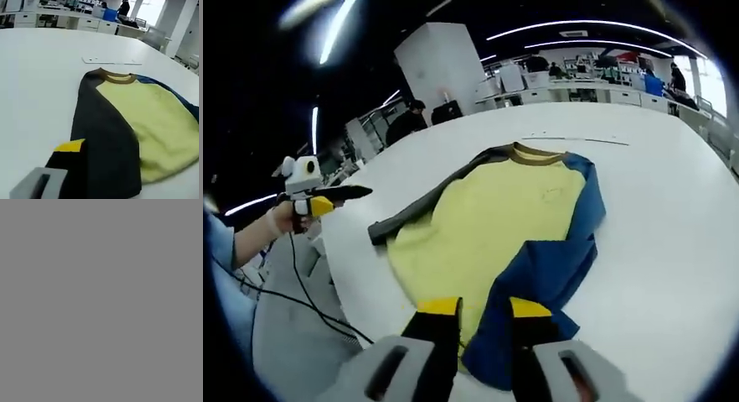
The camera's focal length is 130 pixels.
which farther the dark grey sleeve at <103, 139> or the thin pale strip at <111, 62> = the thin pale strip
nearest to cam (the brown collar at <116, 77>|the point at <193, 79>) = the brown collar at <116, 77>
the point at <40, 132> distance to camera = 227 mm
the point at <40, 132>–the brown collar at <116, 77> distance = 305 mm
